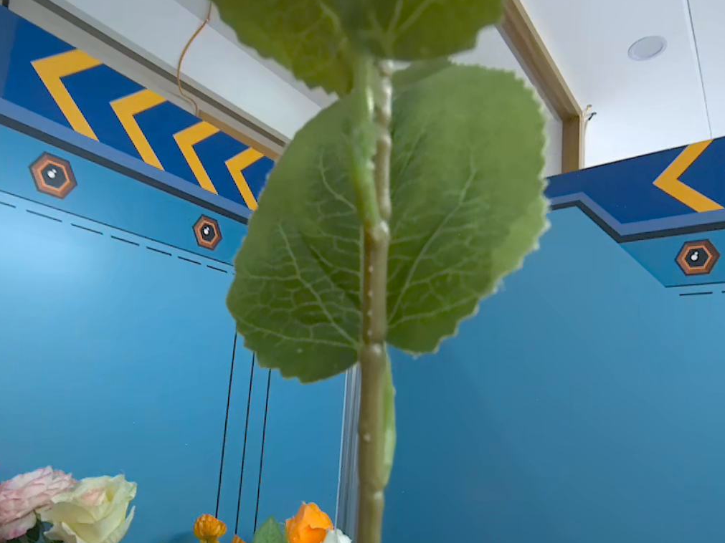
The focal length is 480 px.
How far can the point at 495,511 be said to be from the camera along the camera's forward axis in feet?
2.27

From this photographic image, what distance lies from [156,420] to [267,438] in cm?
18.9

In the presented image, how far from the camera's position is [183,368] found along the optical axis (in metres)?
0.65

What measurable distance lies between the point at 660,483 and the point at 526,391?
200 mm

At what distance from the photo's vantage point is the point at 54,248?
1.787ft

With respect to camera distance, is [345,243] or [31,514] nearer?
[345,243]

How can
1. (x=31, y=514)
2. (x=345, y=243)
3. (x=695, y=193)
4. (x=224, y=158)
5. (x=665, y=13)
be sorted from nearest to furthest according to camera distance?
(x=345, y=243), (x=31, y=514), (x=695, y=193), (x=224, y=158), (x=665, y=13)

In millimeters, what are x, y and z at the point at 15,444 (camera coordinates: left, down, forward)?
(363, 171, 491)

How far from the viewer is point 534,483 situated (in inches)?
26.26

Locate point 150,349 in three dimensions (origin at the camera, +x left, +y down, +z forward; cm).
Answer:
(27.3, 9.7, 61.5)

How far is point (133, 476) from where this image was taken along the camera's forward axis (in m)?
0.58

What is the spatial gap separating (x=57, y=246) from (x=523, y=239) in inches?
23.20

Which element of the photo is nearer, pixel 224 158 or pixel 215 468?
pixel 215 468

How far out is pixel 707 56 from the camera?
210.0 cm

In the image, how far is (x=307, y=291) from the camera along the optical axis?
3.76 inches

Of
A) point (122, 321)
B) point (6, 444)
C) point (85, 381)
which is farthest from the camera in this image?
point (122, 321)

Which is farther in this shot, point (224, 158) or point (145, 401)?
point (224, 158)

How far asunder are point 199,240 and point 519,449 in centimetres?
54.6

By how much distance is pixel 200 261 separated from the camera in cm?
68.7

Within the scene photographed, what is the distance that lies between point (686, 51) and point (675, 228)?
73.92 inches

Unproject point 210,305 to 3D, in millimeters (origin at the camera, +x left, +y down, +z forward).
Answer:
(219, 49, 692)

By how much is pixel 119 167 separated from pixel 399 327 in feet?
2.02

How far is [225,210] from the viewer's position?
729 millimetres
